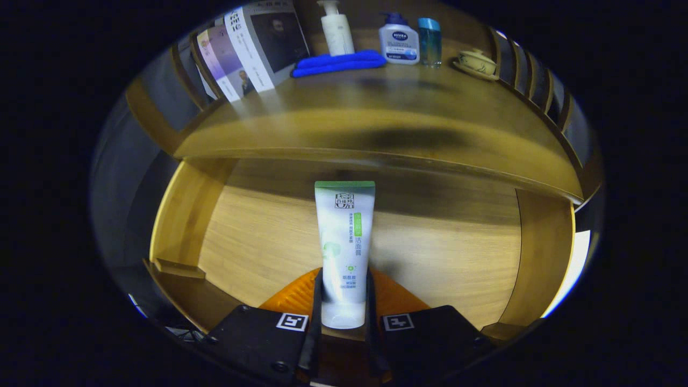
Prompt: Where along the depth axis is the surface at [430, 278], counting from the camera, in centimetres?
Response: From the lens, the surface at [430, 278] is about 15.8 cm away.

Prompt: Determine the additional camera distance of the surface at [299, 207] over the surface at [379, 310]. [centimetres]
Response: The surface at [299, 207] is farther from the camera than the surface at [379, 310] by 15.0 cm.

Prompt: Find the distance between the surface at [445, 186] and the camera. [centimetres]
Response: In this image, the depth of the surface at [445, 186] is roughly 20.3 cm.

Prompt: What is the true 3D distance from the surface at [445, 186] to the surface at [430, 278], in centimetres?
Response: From the surface at [445, 186] to the surface at [430, 278] it is 13.1 cm.

